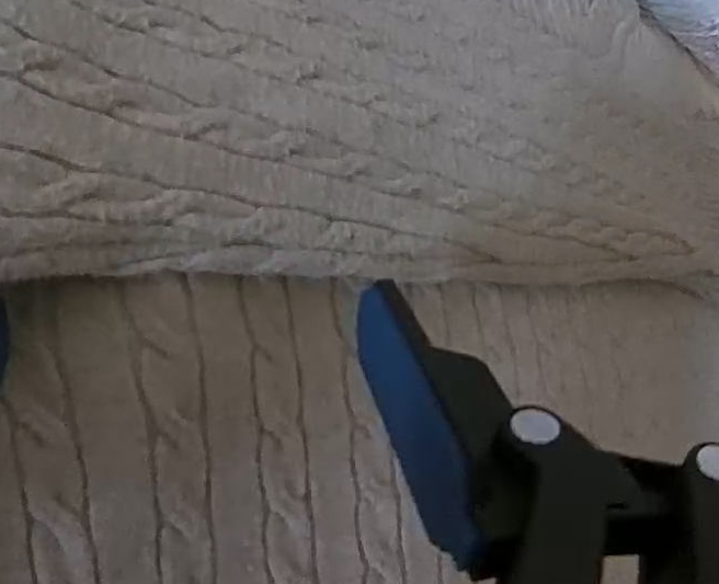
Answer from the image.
How far from the camera would you say pixel x=481, y=473 is?
Answer:
84mm
Depth check: is pixel x=58, y=315 in front of pixel x=447, y=228 from the camera's point of view?
Answer:
yes
How far is pixel x=58, y=315 away from pixel x=481, y=473?
Answer:
83mm
Distance of pixel x=109, y=377 from the lens?
Answer:
123mm
Pixel x=130, y=535 vs pixel x=335, y=533: is the first one farther from the camera?
Answer:
no
